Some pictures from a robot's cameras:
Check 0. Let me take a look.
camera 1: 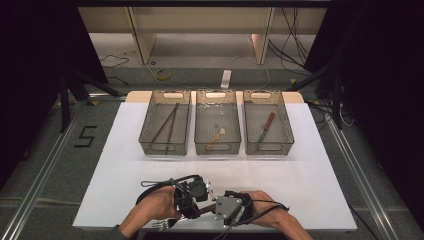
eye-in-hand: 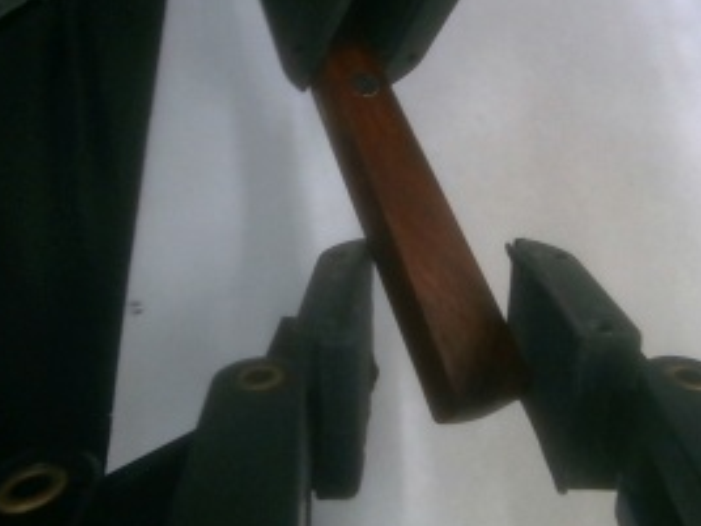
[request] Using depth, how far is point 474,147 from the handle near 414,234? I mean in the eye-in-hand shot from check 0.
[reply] 3.1 inches.
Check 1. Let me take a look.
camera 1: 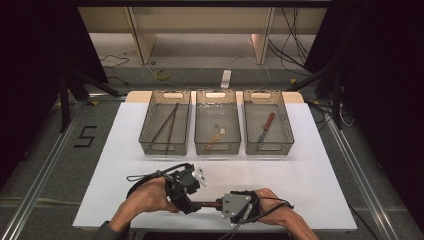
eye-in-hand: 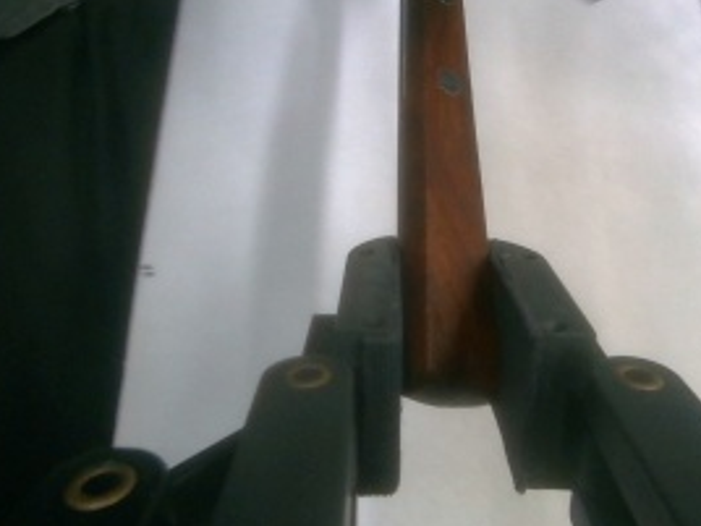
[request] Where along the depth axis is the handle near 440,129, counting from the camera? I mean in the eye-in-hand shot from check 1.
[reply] 3.4 inches.
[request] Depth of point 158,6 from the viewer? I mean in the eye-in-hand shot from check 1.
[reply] 9.1 inches.
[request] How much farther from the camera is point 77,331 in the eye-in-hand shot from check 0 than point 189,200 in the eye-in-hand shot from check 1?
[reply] 1.1 inches.
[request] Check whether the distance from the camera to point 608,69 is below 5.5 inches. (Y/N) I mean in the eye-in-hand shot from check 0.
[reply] N.
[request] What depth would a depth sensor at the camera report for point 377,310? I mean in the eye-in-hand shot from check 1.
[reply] 2.8 inches.
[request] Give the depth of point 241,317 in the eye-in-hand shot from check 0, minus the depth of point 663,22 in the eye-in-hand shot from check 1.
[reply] -4.0 inches.
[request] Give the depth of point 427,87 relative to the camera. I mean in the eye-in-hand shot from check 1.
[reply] 3.6 inches.
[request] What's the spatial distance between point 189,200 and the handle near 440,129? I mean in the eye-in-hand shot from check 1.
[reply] 3.1 inches.
